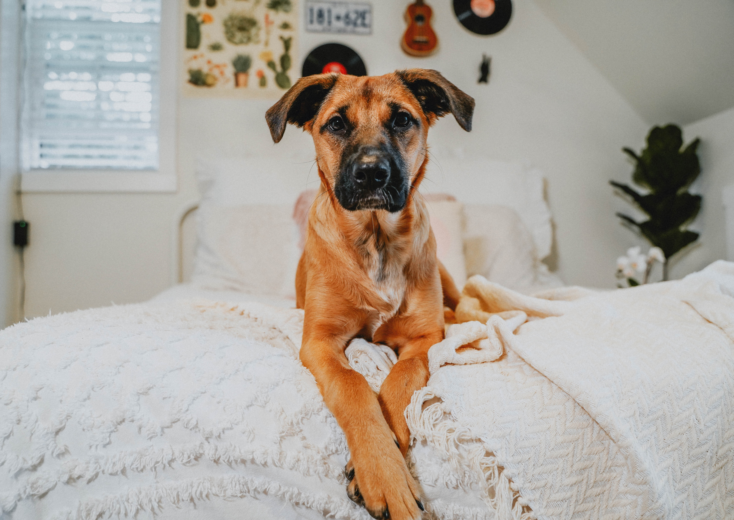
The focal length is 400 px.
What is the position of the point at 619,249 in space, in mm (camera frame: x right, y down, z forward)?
(2029, -88, 3203)

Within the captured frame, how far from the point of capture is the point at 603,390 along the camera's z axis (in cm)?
69

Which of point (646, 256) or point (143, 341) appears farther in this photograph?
point (646, 256)

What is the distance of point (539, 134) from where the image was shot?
3084 millimetres

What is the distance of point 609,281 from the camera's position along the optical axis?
10.5 ft

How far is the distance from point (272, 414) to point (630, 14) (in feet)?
10.6

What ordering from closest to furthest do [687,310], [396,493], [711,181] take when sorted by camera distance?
1. [396,493]
2. [687,310]
3. [711,181]

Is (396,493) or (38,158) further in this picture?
(38,158)

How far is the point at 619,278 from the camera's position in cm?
301

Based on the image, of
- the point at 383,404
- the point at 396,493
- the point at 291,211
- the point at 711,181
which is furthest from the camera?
the point at 711,181

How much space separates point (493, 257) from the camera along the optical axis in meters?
2.17

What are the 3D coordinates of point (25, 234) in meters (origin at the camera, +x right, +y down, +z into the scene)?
(-2.30, -0.17, 2.69)

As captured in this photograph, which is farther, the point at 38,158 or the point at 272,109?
the point at 38,158

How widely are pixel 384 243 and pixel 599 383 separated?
0.61m

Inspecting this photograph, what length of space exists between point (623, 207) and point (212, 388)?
11.3 ft

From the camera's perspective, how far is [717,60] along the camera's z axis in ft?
7.95

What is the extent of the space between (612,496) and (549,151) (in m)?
2.91

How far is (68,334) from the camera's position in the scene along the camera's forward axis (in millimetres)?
812

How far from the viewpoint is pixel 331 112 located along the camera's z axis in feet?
3.75

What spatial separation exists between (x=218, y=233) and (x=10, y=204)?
161cm

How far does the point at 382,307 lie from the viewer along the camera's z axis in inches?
42.2

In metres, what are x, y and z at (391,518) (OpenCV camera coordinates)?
(0.04, 0.40, 0.62)

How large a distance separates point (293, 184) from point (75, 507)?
200 centimetres
